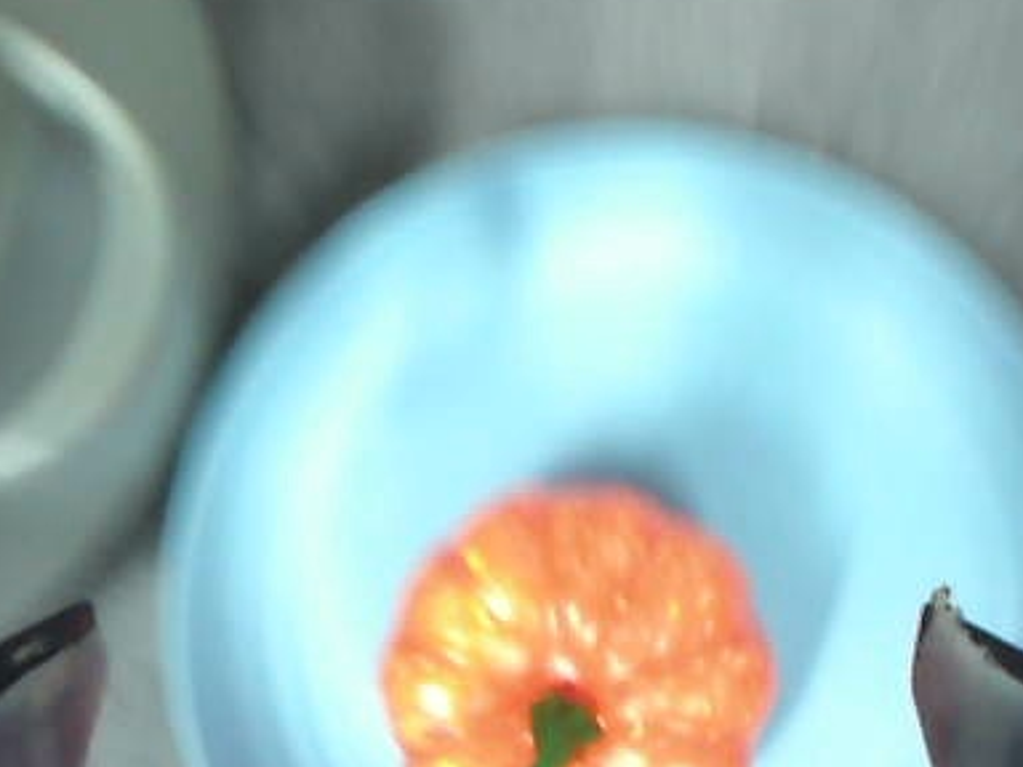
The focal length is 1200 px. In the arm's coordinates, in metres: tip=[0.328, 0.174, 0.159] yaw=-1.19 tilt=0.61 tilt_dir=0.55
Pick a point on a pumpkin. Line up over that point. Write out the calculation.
Pumpkin: pixel (574, 675)
Spot straight below the gripper: (565, 655)
Gap right in the picture ≈ 0.001 m
Gap up in the picture ≈ -0.004 m
Picture right, in the arm's axes = (cos(yaw), sin(yaw)) = (cos(-1.19), sin(-1.19)) = (0.372, -0.928)
Picture up, in the arm's axes = (-sin(yaw), cos(yaw)) = (0.928, 0.372)
Move = gap right × picture right + gap up × picture up = 0.001 × (0.372, -0.928) + (-0.004) × (0.928, 0.372) = (-0.003, -0.002) m
New position = tip + move = (0.328, 0.174) + (-0.003, -0.002) = (0.325, 0.172) m
Length of the move = √((-0.003)² + (-0.002)²) = 0.004 m
Lined up before the move (within 0.02 m)? 0.004 < 0.02, so yes
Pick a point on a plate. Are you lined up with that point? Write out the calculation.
Plate: pixel (704, 302)
Spot straight below the gripper: (565, 655)
Gap right in the picture ≈ 0.030 m
Gap up in the picture ≈ 0.083 m
Picture right, in the arm's axes = (cos(yaw), sin(yaw)) = (cos(-1.19), sin(-1.19)) = (0.372, -0.928)
Picture up, in the arm's axes = (-sin(yaw), cos(yaw)) = (0.928, 0.372)
Move = gap right × picture right + gap up × picture up = 0.030 × (0.372, -0.928) + 0.083 × (0.928, 0.372) = (0.088, 0.003) m
New position = tip + move = (0.328, 0.174) + (0.088, 0.003) = (0.416, 0.177) m
Length of the move = √(0.088² + 0.003²) = 0.088 m
Lined up (within 0.02 m)? 0.088 ≥ 0.02, so no
